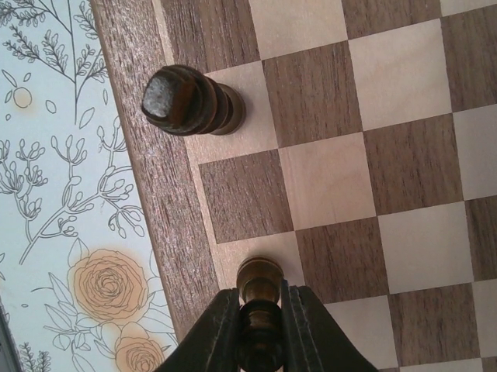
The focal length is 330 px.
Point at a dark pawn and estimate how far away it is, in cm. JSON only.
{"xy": [191, 105], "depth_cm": 7.1}
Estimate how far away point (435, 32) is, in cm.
10.7
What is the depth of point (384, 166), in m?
0.116
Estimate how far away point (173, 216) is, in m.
0.127
